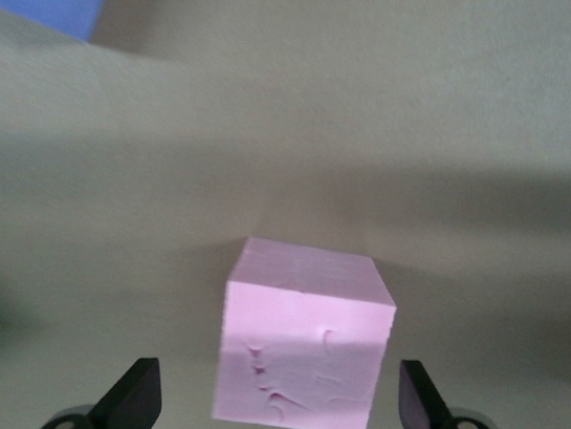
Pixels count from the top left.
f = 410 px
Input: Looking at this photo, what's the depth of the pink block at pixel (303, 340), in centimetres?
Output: The pink block at pixel (303, 340) sits about 15.1 cm away.
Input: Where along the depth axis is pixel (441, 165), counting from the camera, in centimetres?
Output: About 19.3 cm from the camera.
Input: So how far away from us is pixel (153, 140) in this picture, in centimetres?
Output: It's about 19.6 cm away.
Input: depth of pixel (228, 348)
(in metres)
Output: Its depth is about 0.152 m.
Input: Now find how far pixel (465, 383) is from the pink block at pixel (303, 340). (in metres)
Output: approx 0.124 m
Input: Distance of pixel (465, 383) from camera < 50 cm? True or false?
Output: True.
